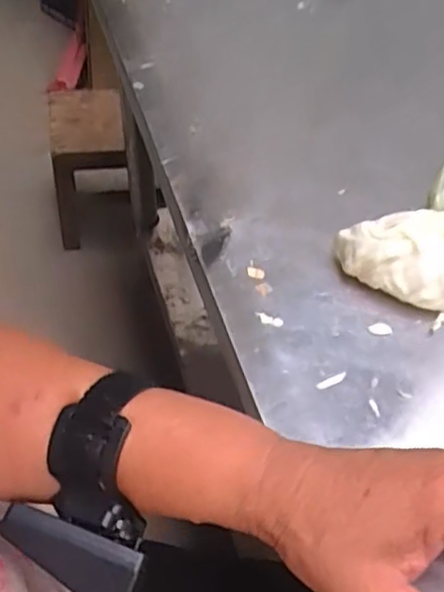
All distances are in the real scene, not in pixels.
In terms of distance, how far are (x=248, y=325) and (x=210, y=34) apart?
32.4 centimetres

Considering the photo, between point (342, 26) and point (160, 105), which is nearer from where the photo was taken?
point (160, 105)

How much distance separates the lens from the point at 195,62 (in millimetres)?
558

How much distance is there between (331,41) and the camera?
615 mm

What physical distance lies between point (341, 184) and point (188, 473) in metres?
0.257

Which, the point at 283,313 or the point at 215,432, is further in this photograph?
the point at 283,313

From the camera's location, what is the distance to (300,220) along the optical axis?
450 mm

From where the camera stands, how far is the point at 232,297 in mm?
406

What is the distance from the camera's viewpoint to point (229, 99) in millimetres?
525

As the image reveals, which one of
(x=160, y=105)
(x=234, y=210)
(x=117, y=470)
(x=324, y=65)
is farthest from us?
(x=324, y=65)

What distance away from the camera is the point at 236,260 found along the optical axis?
0.423 m

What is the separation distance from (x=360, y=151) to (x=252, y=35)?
0.185 m

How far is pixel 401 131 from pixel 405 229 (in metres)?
0.151

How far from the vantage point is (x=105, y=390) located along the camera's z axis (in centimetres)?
31.5

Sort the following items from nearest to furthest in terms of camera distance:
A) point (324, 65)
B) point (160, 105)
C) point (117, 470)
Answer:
point (117, 470)
point (160, 105)
point (324, 65)

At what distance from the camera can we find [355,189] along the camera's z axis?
0.473m

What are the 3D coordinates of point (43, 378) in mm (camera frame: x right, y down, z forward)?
(-84, 39, 317)

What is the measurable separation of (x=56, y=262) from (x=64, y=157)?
0.961 ft

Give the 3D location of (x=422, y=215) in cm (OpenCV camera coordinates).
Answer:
(11.8, -4.7, 40.1)

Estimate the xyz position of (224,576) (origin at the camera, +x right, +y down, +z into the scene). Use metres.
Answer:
(0.004, 0.375, 0.884)

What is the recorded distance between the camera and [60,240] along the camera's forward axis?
58.19 inches

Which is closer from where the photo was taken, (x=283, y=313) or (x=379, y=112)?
(x=283, y=313)
